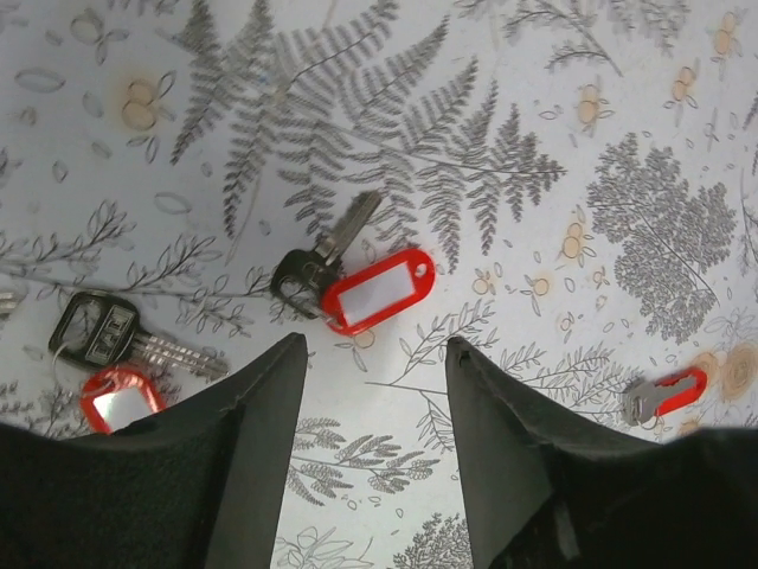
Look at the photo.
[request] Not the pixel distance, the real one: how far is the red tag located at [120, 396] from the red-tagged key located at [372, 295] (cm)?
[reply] The Euclidean distance from the red tag located at [120, 396] to the red-tagged key located at [372, 295] measures 9.0 centimetres.
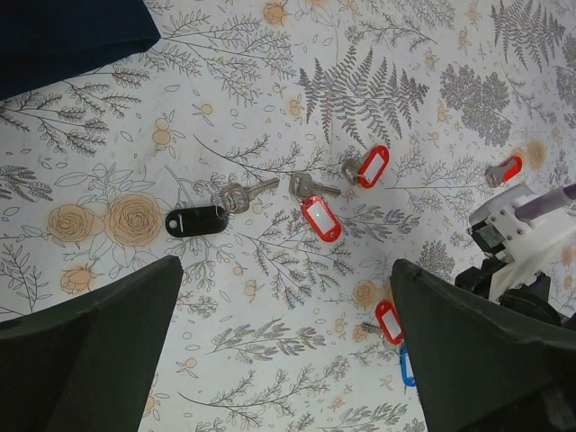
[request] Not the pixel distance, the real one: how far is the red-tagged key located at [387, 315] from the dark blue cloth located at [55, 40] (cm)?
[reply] The Euclidean distance from the red-tagged key located at [387, 315] to the dark blue cloth located at [55, 40] measures 35.1 centimetres.
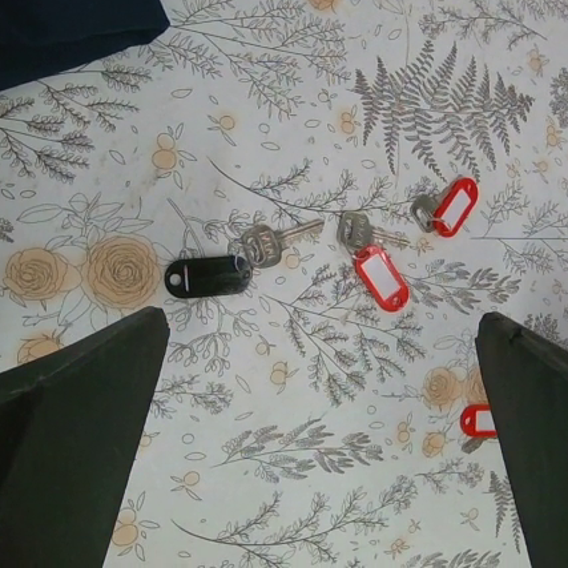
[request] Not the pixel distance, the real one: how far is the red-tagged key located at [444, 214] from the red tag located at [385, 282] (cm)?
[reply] The Euclidean distance from the red-tagged key located at [444, 214] to the red tag located at [385, 282] measures 6.6 centimetres.
